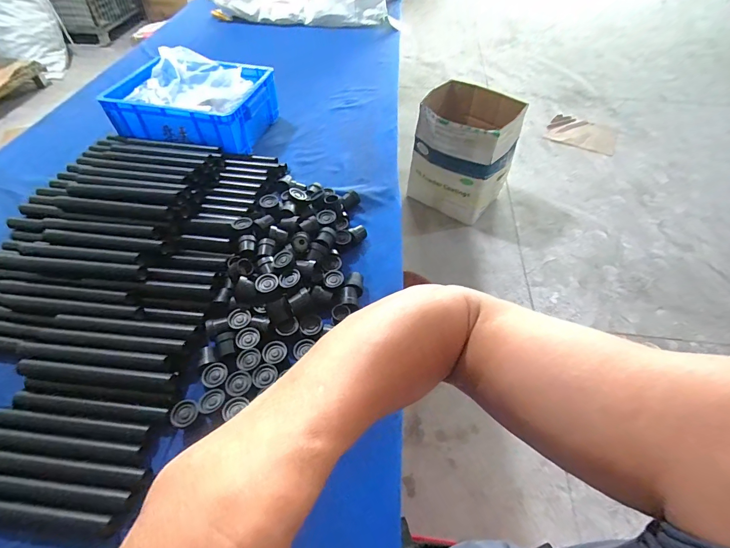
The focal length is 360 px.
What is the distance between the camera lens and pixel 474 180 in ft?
4.813

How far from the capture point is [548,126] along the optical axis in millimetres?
1900

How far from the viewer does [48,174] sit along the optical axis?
84.3 cm

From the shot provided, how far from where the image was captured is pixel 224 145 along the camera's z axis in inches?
31.68

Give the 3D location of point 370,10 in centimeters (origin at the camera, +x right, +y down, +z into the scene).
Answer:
(2.1, -99.2, 133.9)

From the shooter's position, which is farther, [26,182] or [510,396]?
[26,182]

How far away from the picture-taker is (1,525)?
41.9cm

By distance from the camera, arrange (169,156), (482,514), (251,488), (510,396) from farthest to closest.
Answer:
(482,514)
(169,156)
(510,396)
(251,488)

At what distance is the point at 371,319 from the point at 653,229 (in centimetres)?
193.6

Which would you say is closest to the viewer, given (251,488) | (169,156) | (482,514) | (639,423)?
(251,488)

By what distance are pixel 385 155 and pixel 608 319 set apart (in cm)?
115.7

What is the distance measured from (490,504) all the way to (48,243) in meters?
1.203

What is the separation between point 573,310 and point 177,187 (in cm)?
138.0

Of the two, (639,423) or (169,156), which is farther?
(169,156)

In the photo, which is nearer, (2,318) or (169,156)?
(2,318)

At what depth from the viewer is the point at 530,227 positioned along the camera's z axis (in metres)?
1.629

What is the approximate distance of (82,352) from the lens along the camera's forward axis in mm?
517

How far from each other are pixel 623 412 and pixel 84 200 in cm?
82.4

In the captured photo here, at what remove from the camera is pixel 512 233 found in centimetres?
160.1

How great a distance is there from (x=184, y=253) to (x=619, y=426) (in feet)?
2.091

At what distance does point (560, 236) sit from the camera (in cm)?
160.1

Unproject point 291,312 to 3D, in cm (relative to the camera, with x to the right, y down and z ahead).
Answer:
(-11.5, 6.0, 55.1)

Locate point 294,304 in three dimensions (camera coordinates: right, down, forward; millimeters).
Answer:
(-108, 46, 539)
